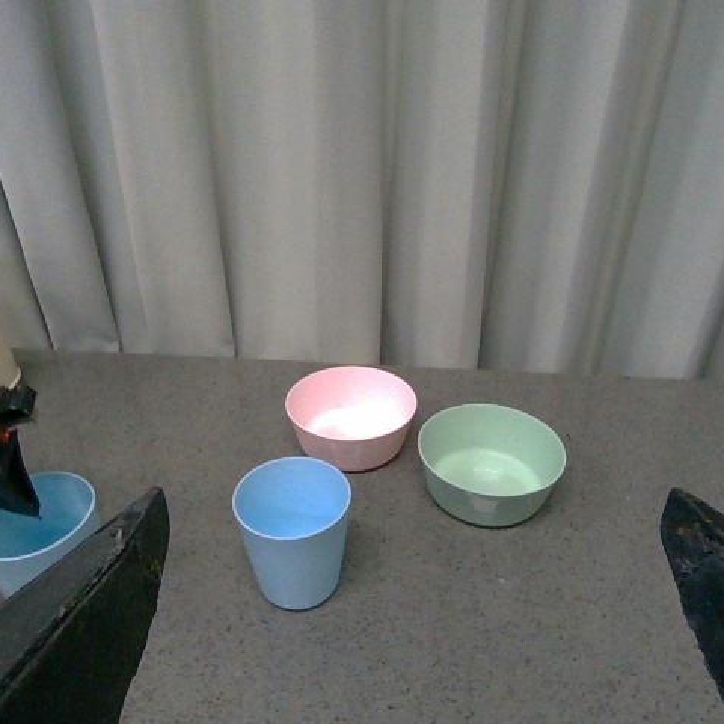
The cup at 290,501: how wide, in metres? Close to 0.064 m.
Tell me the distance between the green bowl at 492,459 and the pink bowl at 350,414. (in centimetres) They're about 14.6 cm apart.
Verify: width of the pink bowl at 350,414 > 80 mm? Yes
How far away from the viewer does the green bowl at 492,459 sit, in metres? I'd say 0.538 m.
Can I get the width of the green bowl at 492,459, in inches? That'd be about 4.5 in.
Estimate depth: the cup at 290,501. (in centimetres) Looks like 43.0 cm.
